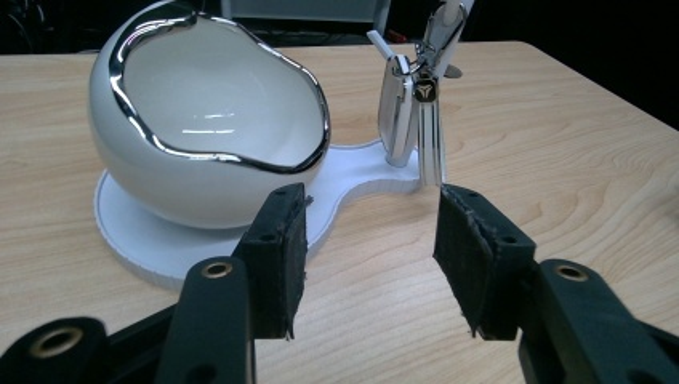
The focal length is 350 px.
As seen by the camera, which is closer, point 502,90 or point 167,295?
point 167,295

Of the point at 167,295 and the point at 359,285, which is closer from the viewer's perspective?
the point at 167,295

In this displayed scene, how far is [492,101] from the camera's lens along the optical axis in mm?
444

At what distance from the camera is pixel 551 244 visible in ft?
0.924

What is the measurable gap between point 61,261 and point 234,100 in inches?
5.84

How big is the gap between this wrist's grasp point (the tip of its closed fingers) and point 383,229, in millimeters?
156

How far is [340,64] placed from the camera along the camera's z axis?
449mm

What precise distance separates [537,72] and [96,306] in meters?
0.623

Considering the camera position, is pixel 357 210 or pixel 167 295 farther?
pixel 357 210

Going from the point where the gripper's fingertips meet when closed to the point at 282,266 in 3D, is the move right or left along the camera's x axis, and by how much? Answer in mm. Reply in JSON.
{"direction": "left", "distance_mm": 23}

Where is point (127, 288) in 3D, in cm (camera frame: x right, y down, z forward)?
(-12.4, 5.7, 20.2)

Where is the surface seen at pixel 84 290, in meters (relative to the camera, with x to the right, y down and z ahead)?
(-0.146, 0.057, 0.198)

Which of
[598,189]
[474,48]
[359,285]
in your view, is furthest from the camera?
[474,48]

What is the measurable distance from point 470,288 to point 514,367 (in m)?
0.165

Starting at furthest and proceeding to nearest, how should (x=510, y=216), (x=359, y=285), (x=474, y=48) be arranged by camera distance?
1. (x=474, y=48)
2. (x=510, y=216)
3. (x=359, y=285)

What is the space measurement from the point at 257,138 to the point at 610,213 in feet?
1.073

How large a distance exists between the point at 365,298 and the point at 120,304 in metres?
0.144

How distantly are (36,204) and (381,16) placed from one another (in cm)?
180.4

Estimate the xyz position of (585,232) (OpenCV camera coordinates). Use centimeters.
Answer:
(21.3, 3.6, 29.7)

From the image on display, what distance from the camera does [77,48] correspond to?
157.1cm

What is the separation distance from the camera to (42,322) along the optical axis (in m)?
0.183

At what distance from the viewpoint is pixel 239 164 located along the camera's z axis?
0.165 meters

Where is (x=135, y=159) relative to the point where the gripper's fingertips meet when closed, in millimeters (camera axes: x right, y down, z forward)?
(-104, -22, 47)

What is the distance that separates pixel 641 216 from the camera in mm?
325

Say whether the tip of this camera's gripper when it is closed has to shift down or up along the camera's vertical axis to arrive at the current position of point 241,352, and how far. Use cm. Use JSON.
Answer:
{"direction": "down", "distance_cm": 1.7}

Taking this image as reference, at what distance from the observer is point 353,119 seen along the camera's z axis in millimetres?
366

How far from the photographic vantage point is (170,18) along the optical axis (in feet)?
0.551
